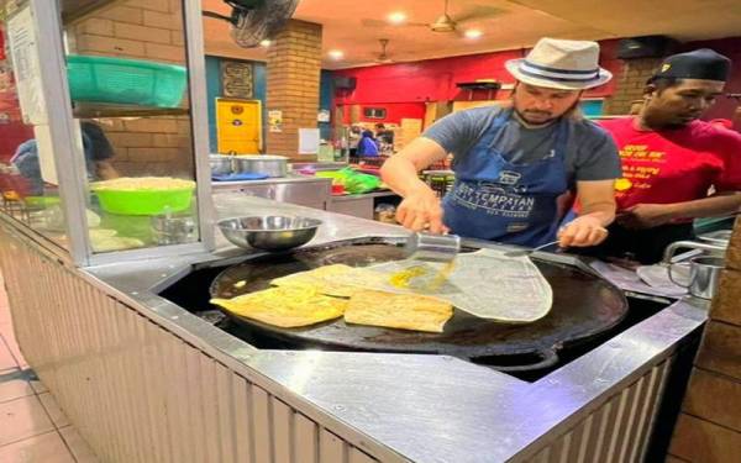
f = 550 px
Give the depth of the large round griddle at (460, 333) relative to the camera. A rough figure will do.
The camera is 1.0 m from the large round griddle at (460, 333).
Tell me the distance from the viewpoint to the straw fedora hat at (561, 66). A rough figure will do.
Depth: 1.4 m.
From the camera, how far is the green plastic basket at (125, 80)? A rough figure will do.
About 1.4 m from the camera.
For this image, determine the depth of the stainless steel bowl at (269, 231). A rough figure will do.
It's about 1.4 m away.
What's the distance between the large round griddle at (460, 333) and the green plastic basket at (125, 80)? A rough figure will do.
1.1 m
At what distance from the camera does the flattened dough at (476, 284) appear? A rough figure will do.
The flattened dough at (476, 284) sits about 1.2 m away.
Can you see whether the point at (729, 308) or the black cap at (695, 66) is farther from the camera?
The black cap at (695, 66), it's more distant.
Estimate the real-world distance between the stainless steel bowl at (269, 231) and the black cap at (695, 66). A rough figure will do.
About 1.4 m.
